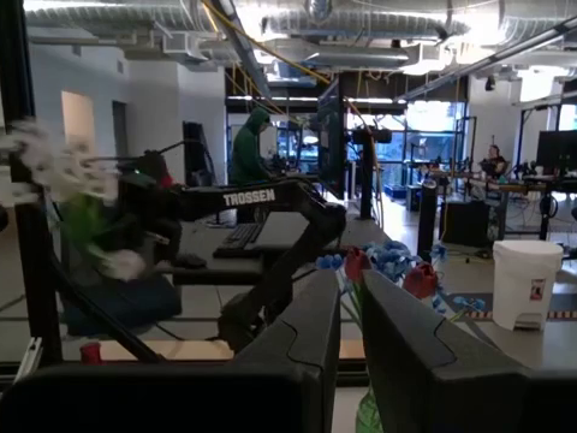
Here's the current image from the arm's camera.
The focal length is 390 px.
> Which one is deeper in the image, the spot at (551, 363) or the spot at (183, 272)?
the spot at (551, 363)
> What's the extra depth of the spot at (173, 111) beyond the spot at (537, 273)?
3.12 m
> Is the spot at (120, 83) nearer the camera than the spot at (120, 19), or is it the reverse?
the spot at (120, 19)
